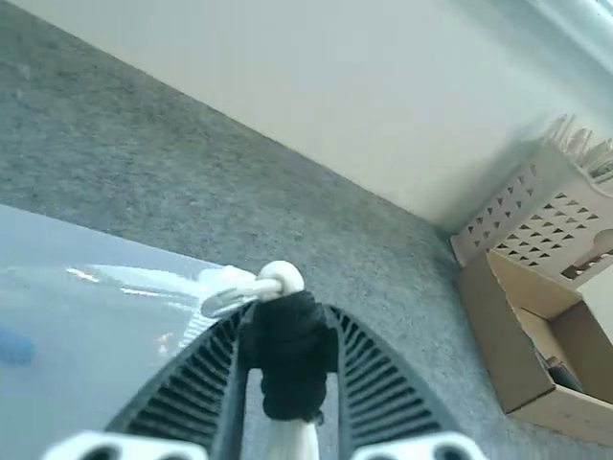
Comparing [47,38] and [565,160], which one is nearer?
[47,38]

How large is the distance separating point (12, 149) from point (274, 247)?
0.707 ft

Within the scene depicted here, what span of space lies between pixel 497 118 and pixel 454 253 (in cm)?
20.5

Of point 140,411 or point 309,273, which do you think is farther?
point 309,273

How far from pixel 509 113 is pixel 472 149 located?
0.063 m

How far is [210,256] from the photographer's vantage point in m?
0.352

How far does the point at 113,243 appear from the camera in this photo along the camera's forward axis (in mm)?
305

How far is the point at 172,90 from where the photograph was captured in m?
0.497

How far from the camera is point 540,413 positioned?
45.5cm

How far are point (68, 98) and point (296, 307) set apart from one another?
14.51 inches

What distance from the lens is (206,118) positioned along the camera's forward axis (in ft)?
1.631

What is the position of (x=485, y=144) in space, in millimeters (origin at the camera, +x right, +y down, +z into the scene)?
(230, -119, 599)

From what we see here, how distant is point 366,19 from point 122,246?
0.345 metres

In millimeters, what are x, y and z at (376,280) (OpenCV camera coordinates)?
(65, 56, 479)

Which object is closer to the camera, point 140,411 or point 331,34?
point 140,411

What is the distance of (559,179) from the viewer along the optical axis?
56.3 centimetres

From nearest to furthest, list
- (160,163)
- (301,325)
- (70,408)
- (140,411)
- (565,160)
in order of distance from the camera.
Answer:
(140,411)
(301,325)
(70,408)
(160,163)
(565,160)

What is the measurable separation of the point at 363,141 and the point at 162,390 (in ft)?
1.674

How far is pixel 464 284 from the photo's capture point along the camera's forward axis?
1.934ft

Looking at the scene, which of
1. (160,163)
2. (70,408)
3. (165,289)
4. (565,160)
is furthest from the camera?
(565,160)

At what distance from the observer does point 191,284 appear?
1.049ft

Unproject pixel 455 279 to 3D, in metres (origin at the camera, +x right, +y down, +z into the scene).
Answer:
(0.190, 0.068, 0.602)

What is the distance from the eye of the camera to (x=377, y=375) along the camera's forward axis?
9.3 centimetres
